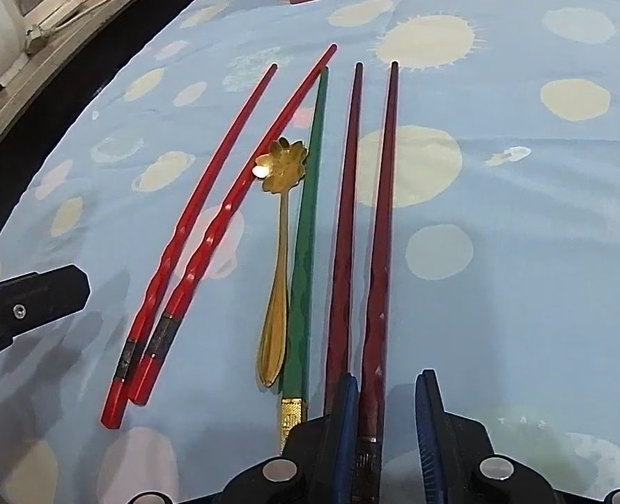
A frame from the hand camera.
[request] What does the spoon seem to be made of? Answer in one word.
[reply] metal
[request] Depth of the gold flower spoon @ [283, 164] from the viewer (cm)? Return JSON.
[reply] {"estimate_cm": 20.2}
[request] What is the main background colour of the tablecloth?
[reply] light blue
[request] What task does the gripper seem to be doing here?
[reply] It seems to be picking up or sorting chopsticks on a table.
[request] The green chopstick @ [308, 230]: more than 7.8 centimetres from the lens or not? Return JSON.
[reply] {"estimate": true}
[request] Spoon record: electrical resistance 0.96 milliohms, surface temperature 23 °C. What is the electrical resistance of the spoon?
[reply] 0.96 milliohms
